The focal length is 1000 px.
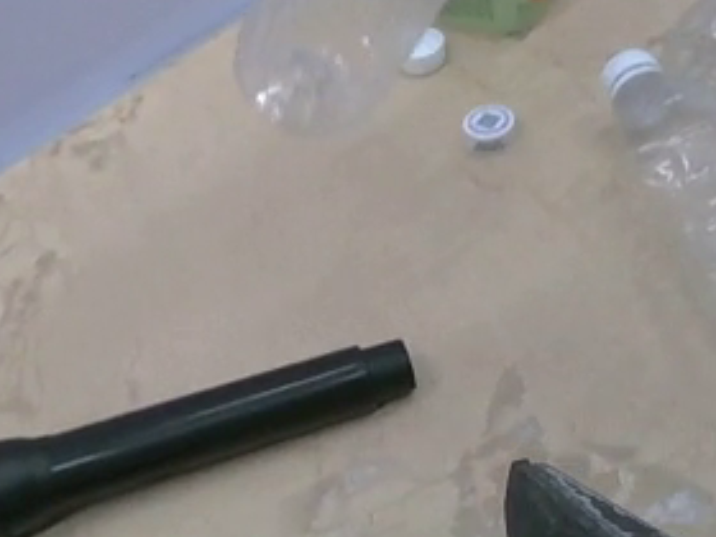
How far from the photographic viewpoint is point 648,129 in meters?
0.535

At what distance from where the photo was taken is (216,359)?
1.677ft

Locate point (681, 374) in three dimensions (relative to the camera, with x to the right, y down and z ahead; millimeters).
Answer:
(143, 48, 456)

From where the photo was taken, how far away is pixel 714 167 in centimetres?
48.3

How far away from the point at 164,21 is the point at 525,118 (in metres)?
0.289

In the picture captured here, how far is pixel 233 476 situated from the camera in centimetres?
46.0

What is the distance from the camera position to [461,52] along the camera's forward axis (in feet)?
2.121

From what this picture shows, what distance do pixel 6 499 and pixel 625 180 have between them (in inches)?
13.81

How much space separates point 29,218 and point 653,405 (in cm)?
38.8

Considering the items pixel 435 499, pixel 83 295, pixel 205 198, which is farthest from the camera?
pixel 205 198

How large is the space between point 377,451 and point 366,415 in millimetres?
21

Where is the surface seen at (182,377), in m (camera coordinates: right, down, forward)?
(-0.091, 0.056, 0.507)

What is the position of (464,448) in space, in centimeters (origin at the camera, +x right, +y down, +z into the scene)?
(4.7, 8.1, 44.9)

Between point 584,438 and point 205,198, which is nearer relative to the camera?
point 584,438

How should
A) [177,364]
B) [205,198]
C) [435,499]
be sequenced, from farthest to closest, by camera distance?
1. [205,198]
2. [177,364]
3. [435,499]

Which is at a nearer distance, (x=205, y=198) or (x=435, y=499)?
(x=435, y=499)

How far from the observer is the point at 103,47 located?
70.3cm

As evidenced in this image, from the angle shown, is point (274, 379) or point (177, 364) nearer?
point (274, 379)

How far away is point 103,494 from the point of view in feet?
1.471

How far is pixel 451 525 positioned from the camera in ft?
1.394

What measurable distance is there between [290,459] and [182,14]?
39.8 centimetres

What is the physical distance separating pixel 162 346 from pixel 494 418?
181 mm

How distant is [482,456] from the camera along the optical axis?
17.49 inches
